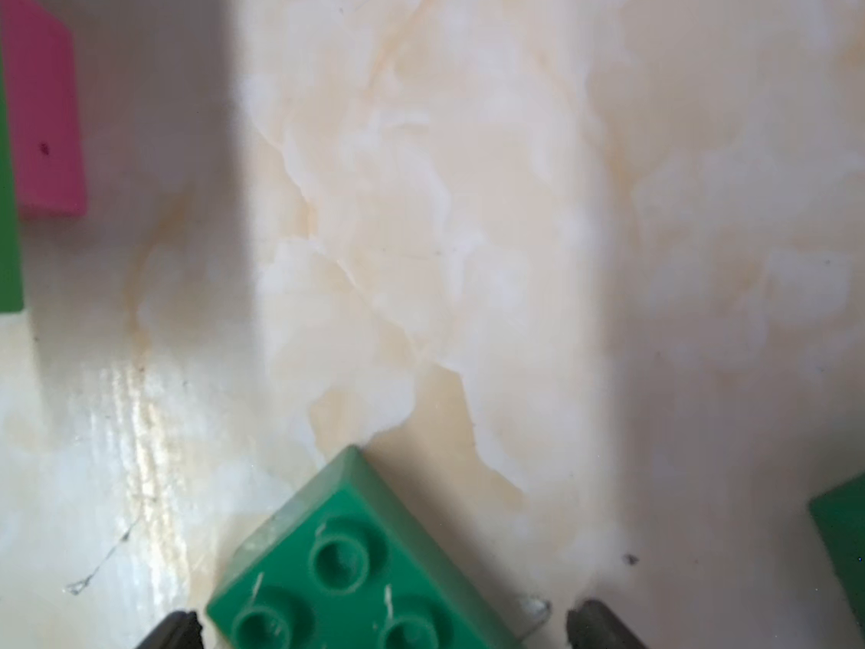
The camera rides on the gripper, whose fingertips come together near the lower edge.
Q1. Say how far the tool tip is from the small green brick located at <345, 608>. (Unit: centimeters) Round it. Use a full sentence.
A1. The small green brick located at <345, 608> sits 2 cm from the gripper's fingertips.

